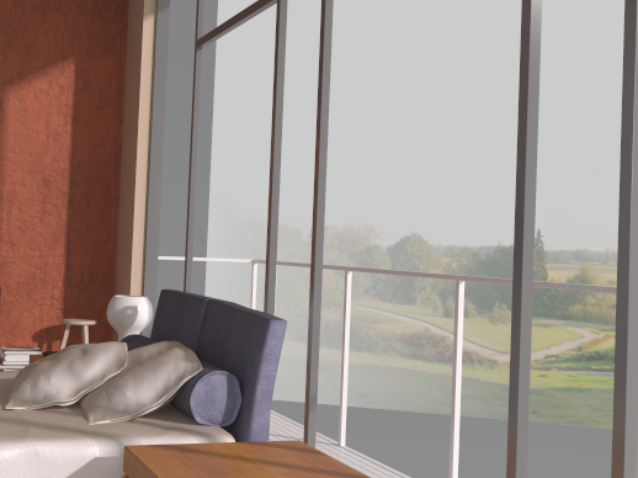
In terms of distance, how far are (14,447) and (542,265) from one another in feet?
68.4

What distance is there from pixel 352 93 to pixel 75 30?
17146mm

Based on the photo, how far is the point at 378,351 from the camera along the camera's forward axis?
964 inches

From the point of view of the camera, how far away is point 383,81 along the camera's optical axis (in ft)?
80.6

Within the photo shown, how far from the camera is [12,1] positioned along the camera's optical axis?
7798mm

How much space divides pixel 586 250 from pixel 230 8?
33.0ft

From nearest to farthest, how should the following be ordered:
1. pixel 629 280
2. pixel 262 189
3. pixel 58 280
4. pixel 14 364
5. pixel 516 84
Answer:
1. pixel 629 280
2. pixel 14 364
3. pixel 58 280
4. pixel 516 84
5. pixel 262 189

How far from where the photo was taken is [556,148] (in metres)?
23.3

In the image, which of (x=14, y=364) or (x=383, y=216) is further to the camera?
(x=383, y=216)

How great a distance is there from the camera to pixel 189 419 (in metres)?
3.83

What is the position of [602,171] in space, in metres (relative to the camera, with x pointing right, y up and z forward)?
(6.02, 1.42, 22.98)

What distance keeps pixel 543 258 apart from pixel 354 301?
4.36m

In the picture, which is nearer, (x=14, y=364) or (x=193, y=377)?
(x=193, y=377)

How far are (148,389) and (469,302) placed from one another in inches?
804

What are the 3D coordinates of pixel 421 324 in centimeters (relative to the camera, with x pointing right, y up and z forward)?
(228, -189, 2418)

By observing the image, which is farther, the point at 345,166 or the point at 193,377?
the point at 345,166

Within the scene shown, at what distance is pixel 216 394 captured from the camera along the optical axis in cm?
371

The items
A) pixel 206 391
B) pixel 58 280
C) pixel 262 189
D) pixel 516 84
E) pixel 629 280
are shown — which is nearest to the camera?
pixel 629 280

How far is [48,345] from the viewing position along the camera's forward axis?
7.91m

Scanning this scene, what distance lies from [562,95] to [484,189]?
2609mm

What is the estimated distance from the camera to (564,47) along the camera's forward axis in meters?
23.3

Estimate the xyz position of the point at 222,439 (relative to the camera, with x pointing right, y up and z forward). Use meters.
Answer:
(-0.31, -0.64, 3.56)

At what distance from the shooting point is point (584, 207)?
2309 cm
